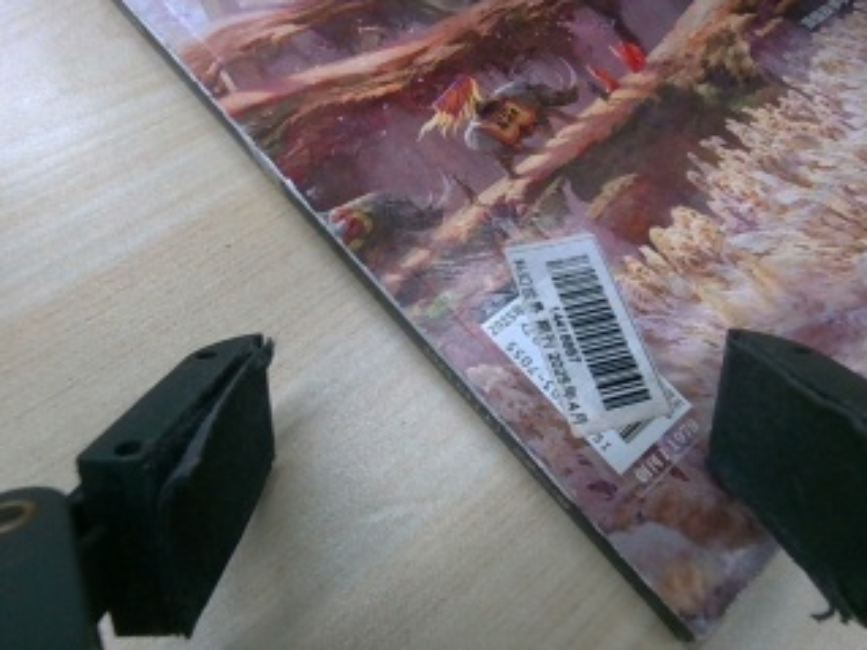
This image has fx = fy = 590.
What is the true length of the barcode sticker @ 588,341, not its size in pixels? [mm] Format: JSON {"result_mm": 39}
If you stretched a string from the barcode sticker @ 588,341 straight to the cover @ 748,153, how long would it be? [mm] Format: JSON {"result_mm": 65}
